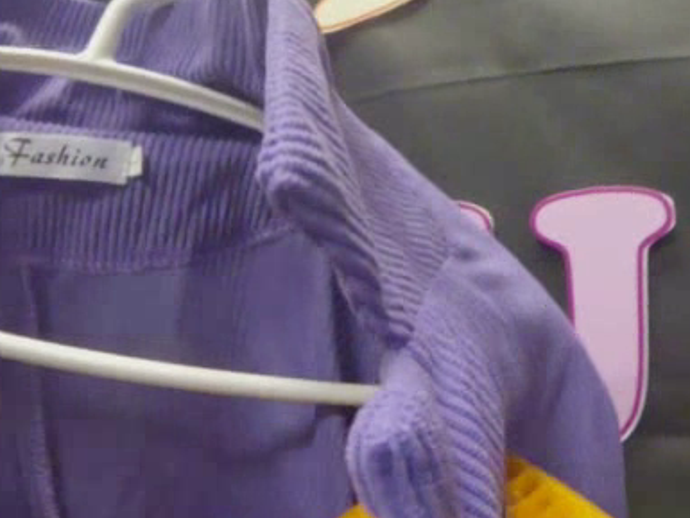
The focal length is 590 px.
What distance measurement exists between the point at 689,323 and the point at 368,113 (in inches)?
15.30

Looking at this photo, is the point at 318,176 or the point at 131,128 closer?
the point at 318,176

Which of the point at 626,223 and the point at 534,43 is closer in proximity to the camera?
the point at 626,223

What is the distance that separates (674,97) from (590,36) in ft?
0.36

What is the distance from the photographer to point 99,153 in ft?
0.55

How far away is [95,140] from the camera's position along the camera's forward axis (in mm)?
165

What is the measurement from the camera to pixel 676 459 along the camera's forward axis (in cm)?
37.2

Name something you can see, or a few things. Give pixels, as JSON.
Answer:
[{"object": "white hanger", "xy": [31, 352]}]

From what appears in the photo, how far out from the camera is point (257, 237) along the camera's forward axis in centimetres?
18.6

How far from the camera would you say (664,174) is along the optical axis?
406 mm

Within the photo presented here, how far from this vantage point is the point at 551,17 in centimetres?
48.3

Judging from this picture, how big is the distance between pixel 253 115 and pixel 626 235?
353mm

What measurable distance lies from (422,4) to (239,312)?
20.58 inches

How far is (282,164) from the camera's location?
0.10m

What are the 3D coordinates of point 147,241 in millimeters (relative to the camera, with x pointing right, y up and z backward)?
(-63, 5, -176)

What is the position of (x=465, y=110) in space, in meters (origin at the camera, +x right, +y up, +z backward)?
(0.112, 0.161, -0.519)

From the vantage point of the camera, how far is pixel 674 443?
37.5 cm

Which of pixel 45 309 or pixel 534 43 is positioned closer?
pixel 45 309
